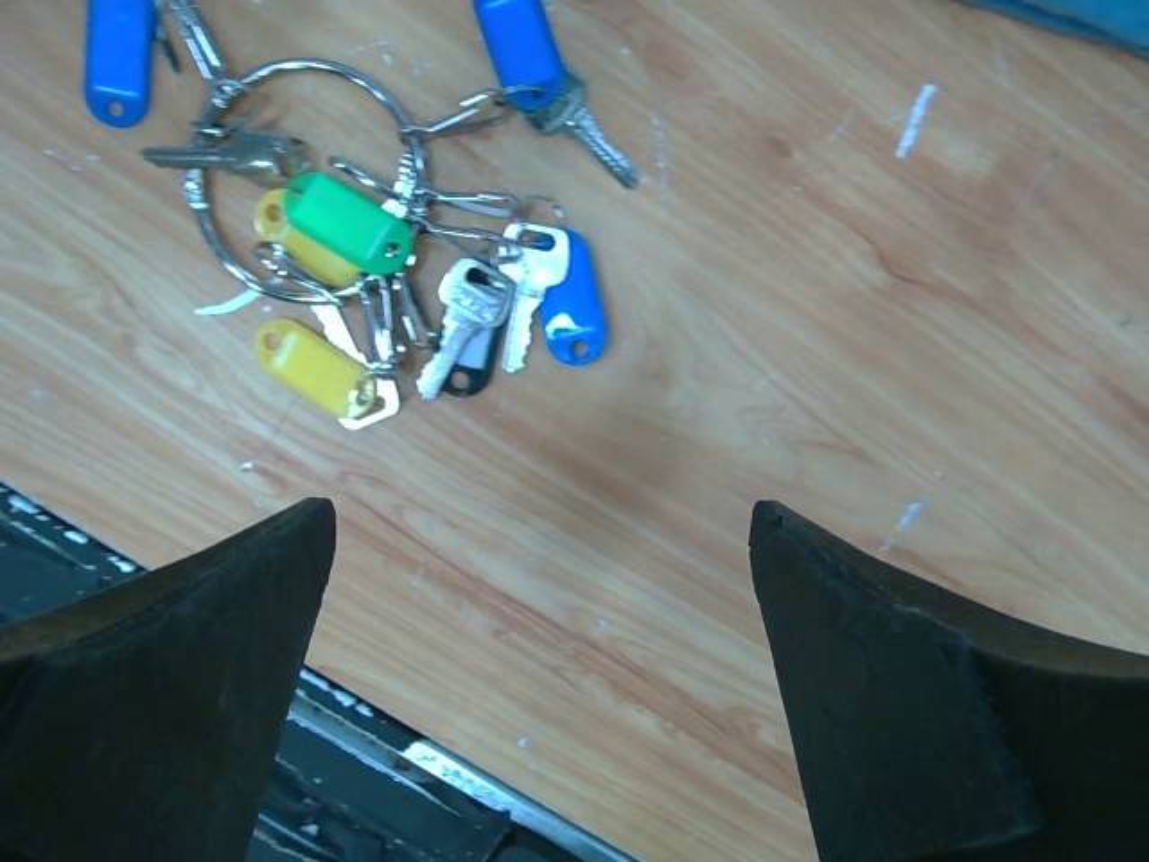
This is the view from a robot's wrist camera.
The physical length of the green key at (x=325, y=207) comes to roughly 49 mm.
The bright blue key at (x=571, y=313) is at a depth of 245 mm.
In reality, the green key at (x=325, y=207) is 22 mm wide.
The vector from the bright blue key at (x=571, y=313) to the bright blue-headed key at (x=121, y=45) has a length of 180 mm.
